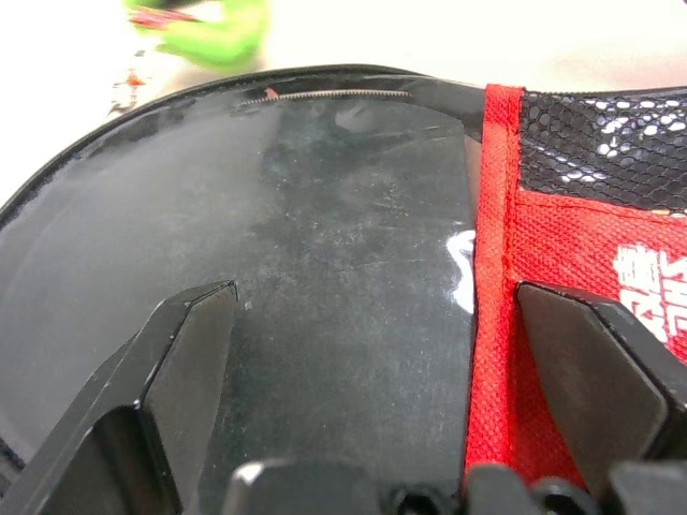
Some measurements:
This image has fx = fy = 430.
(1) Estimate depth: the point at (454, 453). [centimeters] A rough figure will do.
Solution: 9 centimeters
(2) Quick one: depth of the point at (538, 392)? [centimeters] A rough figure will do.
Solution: 10 centimeters
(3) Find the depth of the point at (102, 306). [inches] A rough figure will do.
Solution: 5 inches
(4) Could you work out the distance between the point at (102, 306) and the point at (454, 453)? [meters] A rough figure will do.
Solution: 0.10 meters
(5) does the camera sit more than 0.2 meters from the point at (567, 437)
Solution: no
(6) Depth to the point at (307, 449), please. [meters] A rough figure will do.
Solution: 0.10 meters
